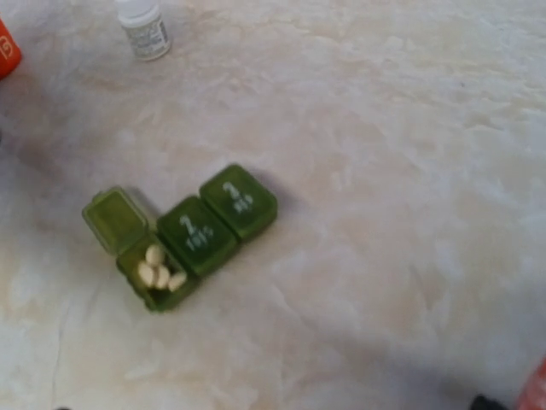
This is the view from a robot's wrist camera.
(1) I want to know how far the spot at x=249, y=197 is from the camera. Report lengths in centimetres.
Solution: Roughly 23.3 centimetres.
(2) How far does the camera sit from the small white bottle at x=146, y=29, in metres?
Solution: Roughly 0.321 metres.
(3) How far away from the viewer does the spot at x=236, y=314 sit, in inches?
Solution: Roughly 8.9 inches.
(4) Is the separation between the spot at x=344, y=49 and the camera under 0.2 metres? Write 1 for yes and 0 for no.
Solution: 0
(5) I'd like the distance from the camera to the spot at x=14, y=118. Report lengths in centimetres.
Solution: Roughly 33.3 centimetres.
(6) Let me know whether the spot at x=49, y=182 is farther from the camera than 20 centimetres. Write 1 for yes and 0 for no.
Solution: 1
